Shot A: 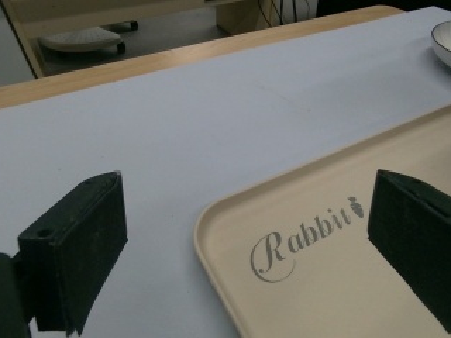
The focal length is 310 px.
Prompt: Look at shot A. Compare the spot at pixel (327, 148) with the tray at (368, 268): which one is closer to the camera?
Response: tray at (368, 268)

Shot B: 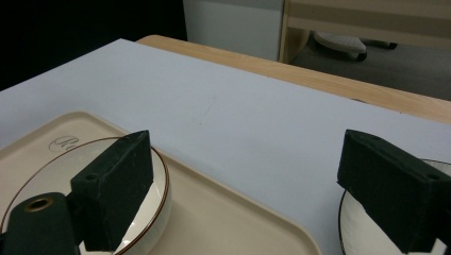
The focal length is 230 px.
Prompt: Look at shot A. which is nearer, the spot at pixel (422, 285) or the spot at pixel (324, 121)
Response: spot at pixel (422, 285)

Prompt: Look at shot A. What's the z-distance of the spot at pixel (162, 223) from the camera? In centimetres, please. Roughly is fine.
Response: 22

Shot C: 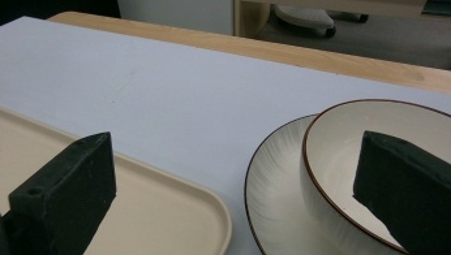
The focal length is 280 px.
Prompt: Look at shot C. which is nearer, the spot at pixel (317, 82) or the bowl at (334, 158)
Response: bowl at (334, 158)

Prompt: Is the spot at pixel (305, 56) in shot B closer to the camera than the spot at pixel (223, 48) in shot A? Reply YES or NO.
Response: NO

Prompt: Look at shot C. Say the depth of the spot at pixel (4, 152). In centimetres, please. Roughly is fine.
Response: 27

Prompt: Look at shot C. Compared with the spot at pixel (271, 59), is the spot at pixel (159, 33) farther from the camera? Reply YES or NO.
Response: YES

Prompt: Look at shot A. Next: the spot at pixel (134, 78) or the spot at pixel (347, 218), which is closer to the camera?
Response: spot at pixel (347, 218)

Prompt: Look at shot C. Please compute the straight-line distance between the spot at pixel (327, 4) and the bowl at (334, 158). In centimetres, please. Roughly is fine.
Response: 123

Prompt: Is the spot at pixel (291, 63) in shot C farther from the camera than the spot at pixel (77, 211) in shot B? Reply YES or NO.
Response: YES

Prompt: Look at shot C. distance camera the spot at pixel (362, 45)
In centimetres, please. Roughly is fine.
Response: 162

